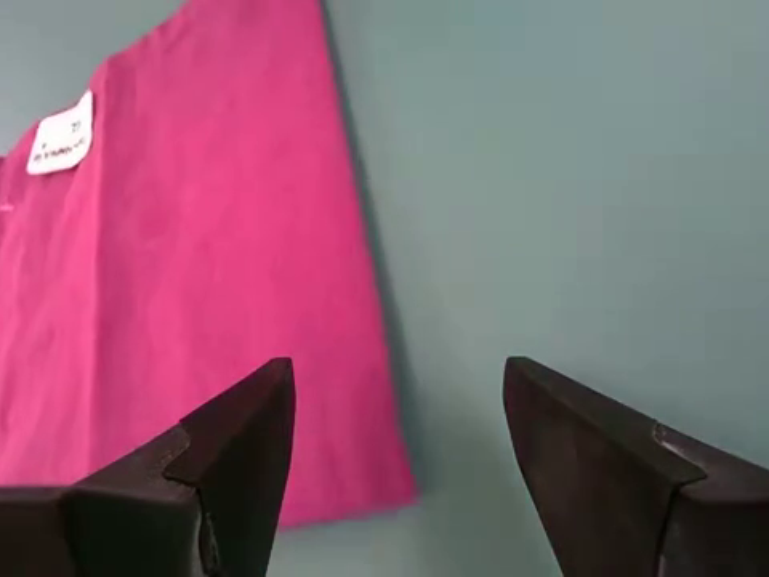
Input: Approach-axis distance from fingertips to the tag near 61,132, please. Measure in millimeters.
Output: 203 millimeters
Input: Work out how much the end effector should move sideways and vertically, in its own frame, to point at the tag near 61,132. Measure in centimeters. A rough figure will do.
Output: Left by 17 centimeters, then up by 4 centimeters
